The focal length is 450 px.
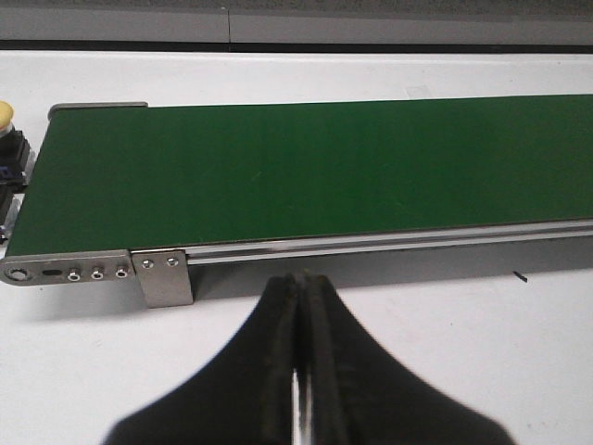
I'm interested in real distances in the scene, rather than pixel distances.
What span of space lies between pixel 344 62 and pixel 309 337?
54.7 cm

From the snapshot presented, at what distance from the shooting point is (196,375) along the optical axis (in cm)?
7.3

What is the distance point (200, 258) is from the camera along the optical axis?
310mm

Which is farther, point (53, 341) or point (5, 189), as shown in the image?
point (5, 189)

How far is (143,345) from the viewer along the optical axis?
0.326 metres

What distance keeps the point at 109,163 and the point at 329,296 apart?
11.48 inches

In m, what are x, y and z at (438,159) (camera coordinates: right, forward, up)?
(0.116, 0.375, 0.035)

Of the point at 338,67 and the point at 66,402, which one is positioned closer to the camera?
the point at 66,402

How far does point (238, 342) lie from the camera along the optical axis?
3.24 inches

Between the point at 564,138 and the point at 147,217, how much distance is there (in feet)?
1.175

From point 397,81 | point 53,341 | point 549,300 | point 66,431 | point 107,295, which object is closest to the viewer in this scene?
point 66,431

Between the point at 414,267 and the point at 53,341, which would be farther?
the point at 414,267

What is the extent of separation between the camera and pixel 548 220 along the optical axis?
0.340 meters

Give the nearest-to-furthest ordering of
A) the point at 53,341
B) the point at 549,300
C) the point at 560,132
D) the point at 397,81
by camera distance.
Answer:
the point at 53,341 < the point at 549,300 < the point at 560,132 < the point at 397,81

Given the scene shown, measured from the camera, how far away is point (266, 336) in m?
0.084

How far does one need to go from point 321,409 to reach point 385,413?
0.011 meters

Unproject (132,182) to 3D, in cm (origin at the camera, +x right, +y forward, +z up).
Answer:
(-12.1, 33.5, 1.5)

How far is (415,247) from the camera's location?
1.108ft

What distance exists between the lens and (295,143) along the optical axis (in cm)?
37.6

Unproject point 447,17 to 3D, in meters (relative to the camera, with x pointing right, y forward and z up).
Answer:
(0.195, 0.595, 0.240)

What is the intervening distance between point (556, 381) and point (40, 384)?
0.359 metres

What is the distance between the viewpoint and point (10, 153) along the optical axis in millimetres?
385

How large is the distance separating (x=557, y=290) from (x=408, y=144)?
174 millimetres
